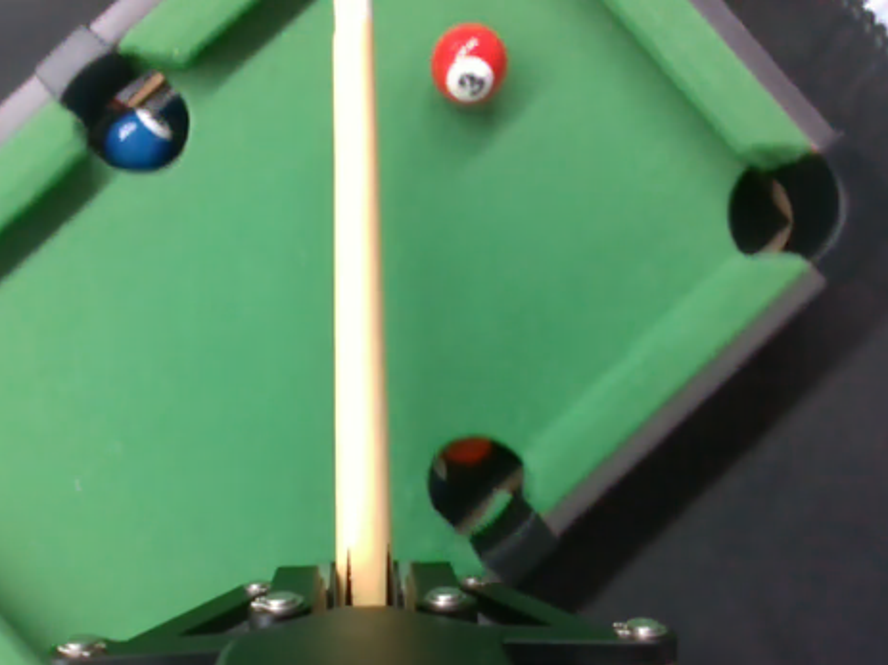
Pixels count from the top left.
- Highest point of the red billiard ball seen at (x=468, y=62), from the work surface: 2.4 centimetres
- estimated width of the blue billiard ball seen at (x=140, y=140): 2.3 centimetres
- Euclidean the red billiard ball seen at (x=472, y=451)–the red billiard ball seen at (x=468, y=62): 13.7 centimetres
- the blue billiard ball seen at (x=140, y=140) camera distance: 30.4 centimetres
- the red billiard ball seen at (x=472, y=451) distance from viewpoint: 31.7 centimetres
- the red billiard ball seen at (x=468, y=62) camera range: 29.2 centimetres
